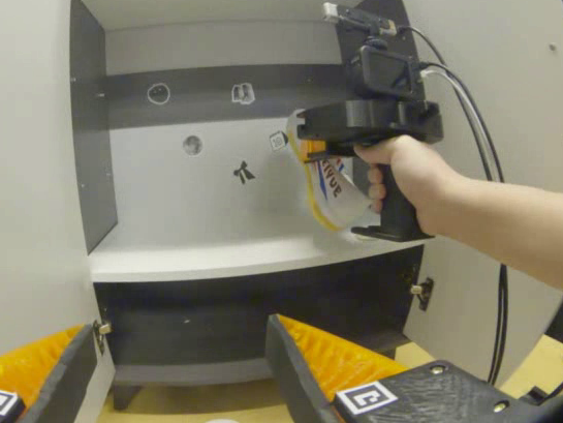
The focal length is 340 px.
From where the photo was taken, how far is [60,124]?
0.28 meters

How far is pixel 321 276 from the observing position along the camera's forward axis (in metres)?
0.72

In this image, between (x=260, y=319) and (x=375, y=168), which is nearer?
(x=375, y=168)

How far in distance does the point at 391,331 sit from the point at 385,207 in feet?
1.08

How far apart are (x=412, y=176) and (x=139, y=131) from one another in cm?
52.3

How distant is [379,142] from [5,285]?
340mm

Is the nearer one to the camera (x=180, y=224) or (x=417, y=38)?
(x=417, y=38)

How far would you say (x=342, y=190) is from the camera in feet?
1.34

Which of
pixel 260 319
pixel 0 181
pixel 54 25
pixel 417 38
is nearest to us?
pixel 0 181

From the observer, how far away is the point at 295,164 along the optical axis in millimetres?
691

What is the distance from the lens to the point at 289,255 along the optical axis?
0.44 metres

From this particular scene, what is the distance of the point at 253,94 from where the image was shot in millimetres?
629

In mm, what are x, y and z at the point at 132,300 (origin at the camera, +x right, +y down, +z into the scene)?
(-295, 223, 622)

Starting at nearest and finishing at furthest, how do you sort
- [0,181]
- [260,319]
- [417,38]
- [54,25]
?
[0,181], [54,25], [417,38], [260,319]

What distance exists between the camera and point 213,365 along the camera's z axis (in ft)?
1.47

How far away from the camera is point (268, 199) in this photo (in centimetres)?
69.4

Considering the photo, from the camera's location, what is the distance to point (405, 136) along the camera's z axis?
28.4 cm

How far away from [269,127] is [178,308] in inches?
17.91

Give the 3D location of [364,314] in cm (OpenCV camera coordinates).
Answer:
(16.5, 21.9, 58.4)

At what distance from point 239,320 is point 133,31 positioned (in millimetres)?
682

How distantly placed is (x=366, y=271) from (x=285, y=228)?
0.22 metres

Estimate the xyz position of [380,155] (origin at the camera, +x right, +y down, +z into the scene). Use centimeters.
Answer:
(9.5, -5.4, 29.5)

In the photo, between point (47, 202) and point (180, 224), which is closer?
point (47, 202)
